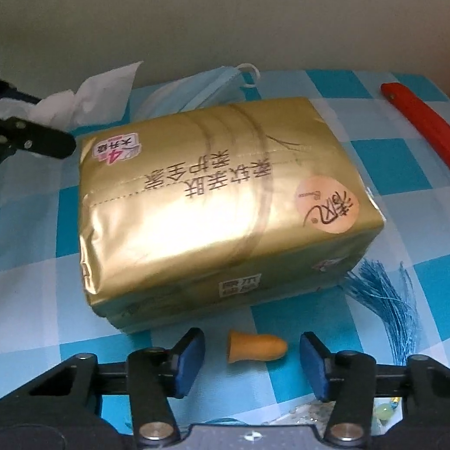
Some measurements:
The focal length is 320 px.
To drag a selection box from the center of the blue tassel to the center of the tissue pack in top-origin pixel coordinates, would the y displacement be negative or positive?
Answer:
negative
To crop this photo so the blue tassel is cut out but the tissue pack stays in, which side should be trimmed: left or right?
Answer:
right
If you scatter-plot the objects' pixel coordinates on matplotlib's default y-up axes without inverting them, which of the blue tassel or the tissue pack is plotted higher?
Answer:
the blue tassel
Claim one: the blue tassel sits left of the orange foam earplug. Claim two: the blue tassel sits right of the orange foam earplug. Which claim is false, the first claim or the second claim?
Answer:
the first claim
